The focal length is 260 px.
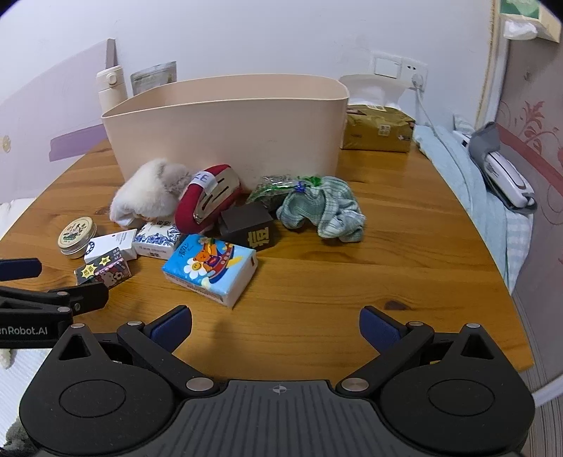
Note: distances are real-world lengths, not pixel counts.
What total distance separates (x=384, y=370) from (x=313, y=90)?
0.417 meters

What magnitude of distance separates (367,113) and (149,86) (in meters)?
0.475

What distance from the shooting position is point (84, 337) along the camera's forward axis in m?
0.068

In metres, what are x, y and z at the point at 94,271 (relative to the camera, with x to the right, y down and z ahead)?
(-0.164, 0.021, 0.191)

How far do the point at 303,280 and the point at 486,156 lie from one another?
520mm

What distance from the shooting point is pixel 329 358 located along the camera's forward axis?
0.169 metres

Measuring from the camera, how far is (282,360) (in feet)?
0.552

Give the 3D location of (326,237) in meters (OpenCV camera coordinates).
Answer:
(0.041, -0.009, 0.230)

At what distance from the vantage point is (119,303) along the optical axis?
0.197 metres

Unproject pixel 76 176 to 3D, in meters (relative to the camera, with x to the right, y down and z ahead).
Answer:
(-0.399, -0.140, 0.388)

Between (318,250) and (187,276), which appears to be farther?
(318,250)

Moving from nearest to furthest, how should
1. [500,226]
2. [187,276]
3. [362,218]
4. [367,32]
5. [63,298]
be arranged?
[63,298] → [187,276] → [362,218] → [500,226] → [367,32]

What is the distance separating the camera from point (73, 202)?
320 mm

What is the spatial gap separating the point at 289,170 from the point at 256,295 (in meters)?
0.140

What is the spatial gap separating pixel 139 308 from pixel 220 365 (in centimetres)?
8.8

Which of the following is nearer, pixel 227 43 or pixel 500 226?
pixel 500 226

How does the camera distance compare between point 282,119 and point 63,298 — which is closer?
point 63,298

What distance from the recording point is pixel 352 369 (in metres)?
0.162

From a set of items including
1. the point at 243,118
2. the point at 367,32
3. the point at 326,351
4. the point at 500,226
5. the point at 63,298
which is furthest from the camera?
the point at 367,32

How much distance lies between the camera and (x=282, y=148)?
25.2 cm

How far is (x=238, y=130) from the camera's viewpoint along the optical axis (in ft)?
0.774

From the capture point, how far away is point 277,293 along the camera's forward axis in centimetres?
20.9

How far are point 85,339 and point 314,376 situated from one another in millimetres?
139
